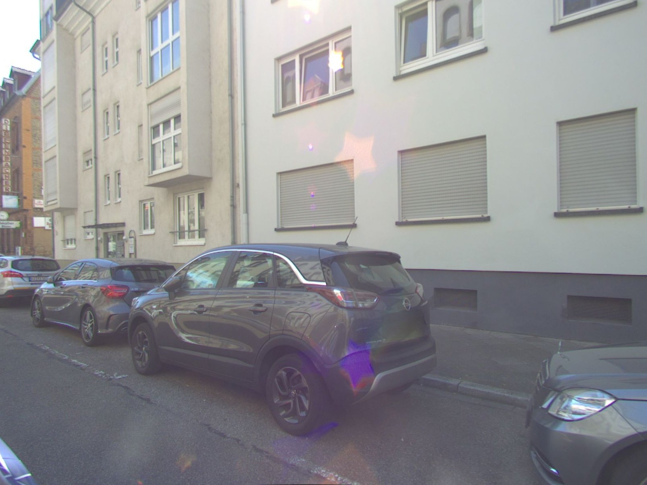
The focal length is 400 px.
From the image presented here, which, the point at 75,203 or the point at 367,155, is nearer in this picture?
the point at 367,155

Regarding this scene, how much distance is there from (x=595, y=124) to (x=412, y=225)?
125 inches

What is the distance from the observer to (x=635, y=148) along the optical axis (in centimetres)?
579

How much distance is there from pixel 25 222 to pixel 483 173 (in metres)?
30.2

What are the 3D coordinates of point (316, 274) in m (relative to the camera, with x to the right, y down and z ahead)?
(-0.06, 0.26, 3.34)

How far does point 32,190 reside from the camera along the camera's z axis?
88.6ft

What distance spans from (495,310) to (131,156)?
1402cm

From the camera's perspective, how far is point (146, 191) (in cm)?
1449

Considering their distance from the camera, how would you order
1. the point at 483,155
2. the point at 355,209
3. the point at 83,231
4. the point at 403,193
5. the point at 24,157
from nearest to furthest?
the point at 483,155 → the point at 403,193 → the point at 355,209 → the point at 83,231 → the point at 24,157

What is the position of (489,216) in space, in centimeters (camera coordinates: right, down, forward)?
(284, -43, 699)

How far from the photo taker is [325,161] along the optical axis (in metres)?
8.98

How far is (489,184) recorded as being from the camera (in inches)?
274

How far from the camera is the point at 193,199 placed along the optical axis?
1244 cm

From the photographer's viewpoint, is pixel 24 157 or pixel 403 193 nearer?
pixel 403 193

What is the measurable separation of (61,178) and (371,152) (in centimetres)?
1731

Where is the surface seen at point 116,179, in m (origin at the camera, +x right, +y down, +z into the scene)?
(-8.64, -2.56, 16.53)

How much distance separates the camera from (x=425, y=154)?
7668 millimetres

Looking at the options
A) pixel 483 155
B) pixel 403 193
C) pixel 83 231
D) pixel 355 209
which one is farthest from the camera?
pixel 83 231

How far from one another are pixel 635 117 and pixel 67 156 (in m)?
21.6

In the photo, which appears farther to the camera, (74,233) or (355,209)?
(74,233)

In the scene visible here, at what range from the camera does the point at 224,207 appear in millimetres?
11316

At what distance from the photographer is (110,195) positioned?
656 inches

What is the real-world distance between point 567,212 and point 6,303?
13788mm
